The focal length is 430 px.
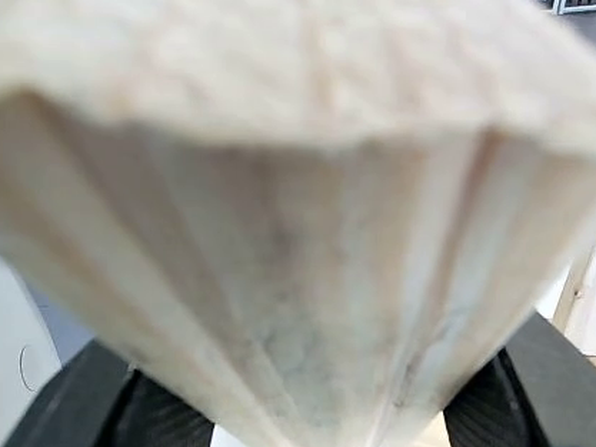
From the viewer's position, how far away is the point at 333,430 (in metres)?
0.071

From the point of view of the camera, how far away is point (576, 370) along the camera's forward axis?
5.8cm

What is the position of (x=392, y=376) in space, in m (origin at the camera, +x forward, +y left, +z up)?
(0.060, -0.013, -0.022)

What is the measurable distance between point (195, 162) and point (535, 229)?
0.110 feet

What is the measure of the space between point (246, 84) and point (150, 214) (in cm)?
1.5

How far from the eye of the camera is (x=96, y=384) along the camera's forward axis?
0.062 metres

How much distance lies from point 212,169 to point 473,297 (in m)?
0.034

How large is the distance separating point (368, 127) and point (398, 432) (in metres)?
0.062

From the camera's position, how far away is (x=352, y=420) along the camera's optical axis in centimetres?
6.9

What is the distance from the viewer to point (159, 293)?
0.047 meters

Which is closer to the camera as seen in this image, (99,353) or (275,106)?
(275,106)

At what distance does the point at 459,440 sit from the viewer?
0.240ft

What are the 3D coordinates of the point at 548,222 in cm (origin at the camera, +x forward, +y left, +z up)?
(4.2, -2.5, 0.0)

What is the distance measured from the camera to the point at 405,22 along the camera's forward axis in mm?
46

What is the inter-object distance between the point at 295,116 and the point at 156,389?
48 millimetres

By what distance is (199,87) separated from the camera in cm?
3.7

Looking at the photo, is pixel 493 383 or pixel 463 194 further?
pixel 493 383

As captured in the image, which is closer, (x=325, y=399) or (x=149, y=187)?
(x=149, y=187)

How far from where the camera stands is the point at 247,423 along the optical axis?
0.231 feet

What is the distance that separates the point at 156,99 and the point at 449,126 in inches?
0.96

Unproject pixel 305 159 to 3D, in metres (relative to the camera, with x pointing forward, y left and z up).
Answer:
(0.036, -0.001, 0.005)
